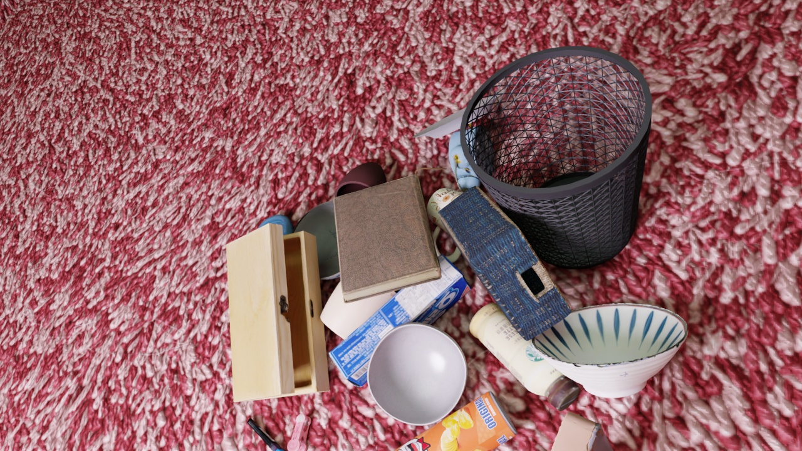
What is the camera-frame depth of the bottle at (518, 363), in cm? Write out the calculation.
Edges: (476, 312), (570, 404)
Actual span across the line of sight ≈ 17.3 cm
Span in pixels = √((570 - 476)² + (404 - 312)²) = 132 px
Focal length ≈ 570 px
Distance from the camera = focal length · actual span / span in pixels = 570 · 17.3 / 132 = 74.7 cm
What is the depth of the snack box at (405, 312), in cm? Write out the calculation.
Edges: (341, 373), (458, 269)
Actual span across the line of sight ≈ 23.2 cm
Span in pixels = √((458 - 341)² + (373 - 269)²) = 157 px
Distance from the camera = focal length · actual span / span in pixels = 570 · 23.2 / 157 = 84.2 cm
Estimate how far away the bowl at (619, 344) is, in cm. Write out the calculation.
Edges: (532, 341), (684, 341)
Actual span across the line of sight ≈ 18.4 cm
Span in pixels = 684 - 532 = 152 px
Distance from the camera = focal length · actual span / span in pixels = 570 · 18.4 / 152 = 69.0 cm
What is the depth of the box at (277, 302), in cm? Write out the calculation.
Edges: (270, 224), (281, 397)
Actual span across the line of sight ≈ 26.4 cm
Span in pixels = √((281 - 270)² + (397 - 224)²) = 173 px
Distance from the camera = focal length · actual span / span in pixels = 570 · 26.4 / 173 = 87.0 cm
